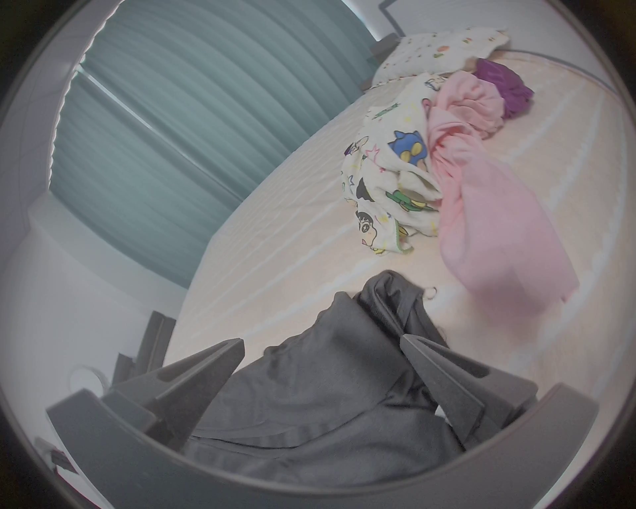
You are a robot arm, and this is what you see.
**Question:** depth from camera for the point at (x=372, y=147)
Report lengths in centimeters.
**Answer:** 15.8 cm

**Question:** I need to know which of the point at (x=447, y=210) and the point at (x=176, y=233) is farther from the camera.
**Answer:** the point at (x=176, y=233)

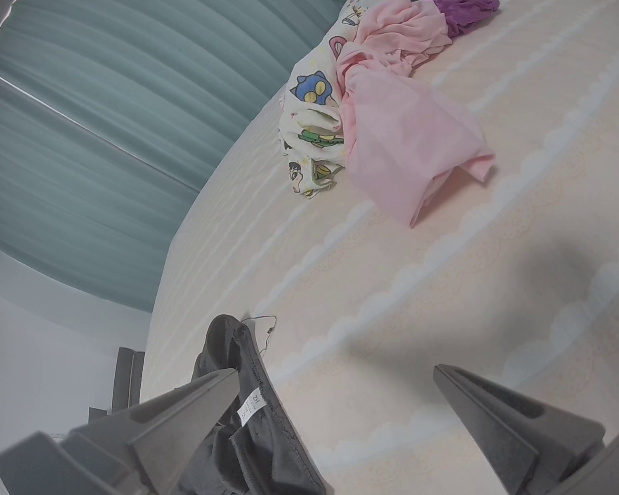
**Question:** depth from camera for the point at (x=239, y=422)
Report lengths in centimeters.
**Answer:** 16.0 cm

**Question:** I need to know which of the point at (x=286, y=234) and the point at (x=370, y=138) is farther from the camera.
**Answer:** the point at (x=286, y=234)

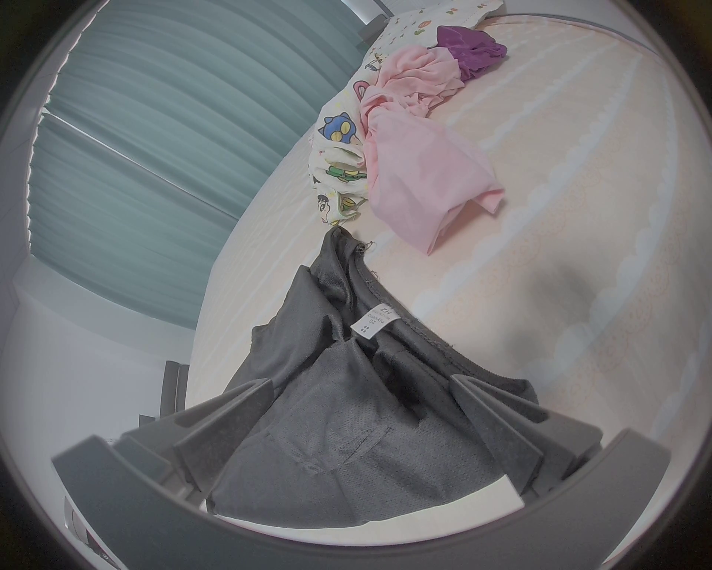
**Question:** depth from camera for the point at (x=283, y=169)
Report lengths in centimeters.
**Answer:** 71.3 cm

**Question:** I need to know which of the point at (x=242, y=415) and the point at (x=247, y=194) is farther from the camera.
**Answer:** the point at (x=247, y=194)

